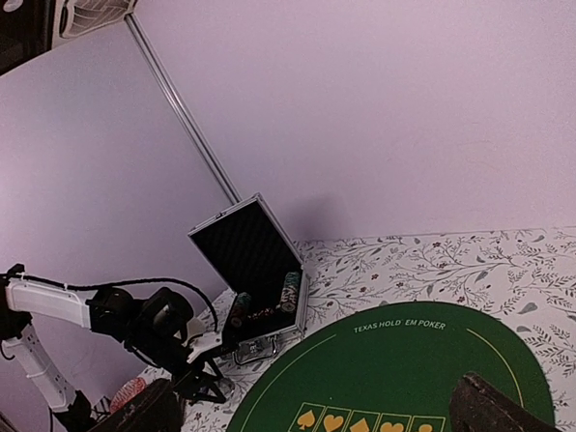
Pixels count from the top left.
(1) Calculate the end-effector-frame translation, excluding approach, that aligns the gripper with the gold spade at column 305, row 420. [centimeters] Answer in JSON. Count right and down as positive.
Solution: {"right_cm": -0.8, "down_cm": 35.1}
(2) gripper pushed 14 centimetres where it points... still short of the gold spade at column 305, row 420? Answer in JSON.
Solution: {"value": true}
